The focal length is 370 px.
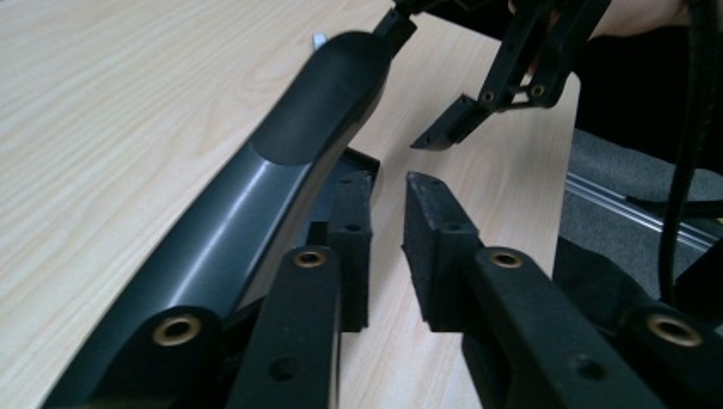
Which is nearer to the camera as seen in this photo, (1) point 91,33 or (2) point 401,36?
(2) point 401,36

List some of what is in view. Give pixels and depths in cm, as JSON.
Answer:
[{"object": "stapler", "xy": [282, 171], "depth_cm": 13.2}]

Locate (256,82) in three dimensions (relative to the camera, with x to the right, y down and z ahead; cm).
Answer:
(-8.6, -10.0, 30.2)

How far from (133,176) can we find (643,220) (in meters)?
1.319

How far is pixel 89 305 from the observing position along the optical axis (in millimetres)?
184

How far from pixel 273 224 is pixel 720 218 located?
145.2cm

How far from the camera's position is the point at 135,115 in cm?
26.3

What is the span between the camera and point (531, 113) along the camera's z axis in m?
0.334

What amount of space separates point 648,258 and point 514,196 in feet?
3.397

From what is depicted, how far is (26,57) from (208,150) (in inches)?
6.75

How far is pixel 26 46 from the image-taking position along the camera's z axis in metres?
0.288

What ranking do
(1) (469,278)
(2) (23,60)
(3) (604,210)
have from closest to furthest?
(1) (469,278) → (2) (23,60) → (3) (604,210)

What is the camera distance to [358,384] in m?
0.182

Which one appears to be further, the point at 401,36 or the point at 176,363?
the point at 401,36

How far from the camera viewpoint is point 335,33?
362mm

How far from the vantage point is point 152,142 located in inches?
9.87

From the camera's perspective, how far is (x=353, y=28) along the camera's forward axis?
0.373 metres

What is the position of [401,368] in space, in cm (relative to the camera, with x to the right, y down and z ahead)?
(2.0, 8.4, 18.8)
